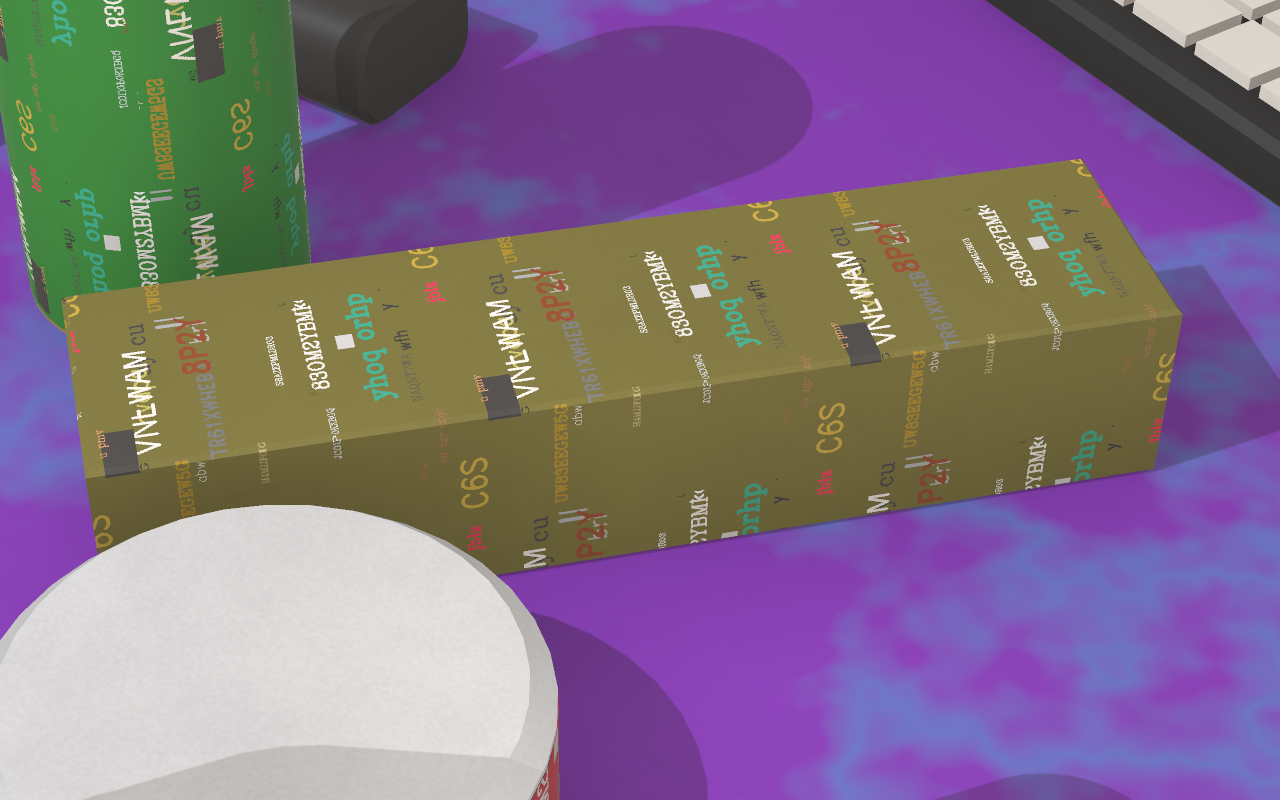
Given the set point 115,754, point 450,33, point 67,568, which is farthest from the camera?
point 450,33

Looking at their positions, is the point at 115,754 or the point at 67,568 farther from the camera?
the point at 67,568

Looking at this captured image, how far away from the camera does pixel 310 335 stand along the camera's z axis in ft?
1.444

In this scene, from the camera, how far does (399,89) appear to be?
551 millimetres

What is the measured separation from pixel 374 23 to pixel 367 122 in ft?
0.073

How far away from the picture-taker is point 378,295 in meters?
0.449

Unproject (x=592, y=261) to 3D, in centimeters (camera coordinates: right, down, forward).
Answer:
(-0.8, -2.4, 45.7)

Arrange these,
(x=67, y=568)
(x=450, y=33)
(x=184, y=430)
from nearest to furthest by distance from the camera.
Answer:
(x=184, y=430), (x=67, y=568), (x=450, y=33)

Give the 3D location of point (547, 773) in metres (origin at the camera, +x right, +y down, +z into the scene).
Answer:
(-0.013, 0.053, 0.378)

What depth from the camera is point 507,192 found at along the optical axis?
0.534 meters

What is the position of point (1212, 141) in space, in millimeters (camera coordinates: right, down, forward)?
(117, -53, 541)

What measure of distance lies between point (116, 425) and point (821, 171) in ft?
0.579

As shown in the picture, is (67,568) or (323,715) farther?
(67,568)

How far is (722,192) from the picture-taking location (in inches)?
21.07

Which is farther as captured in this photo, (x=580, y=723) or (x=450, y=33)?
(x=450, y=33)

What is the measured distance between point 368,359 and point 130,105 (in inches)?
2.46

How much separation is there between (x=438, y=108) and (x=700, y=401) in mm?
146

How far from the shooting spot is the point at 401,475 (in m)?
0.429

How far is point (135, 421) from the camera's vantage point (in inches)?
16.66

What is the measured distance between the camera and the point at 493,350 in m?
0.438

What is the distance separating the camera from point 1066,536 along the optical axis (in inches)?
18.09

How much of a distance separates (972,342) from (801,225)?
0.136ft

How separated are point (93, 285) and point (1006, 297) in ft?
0.535
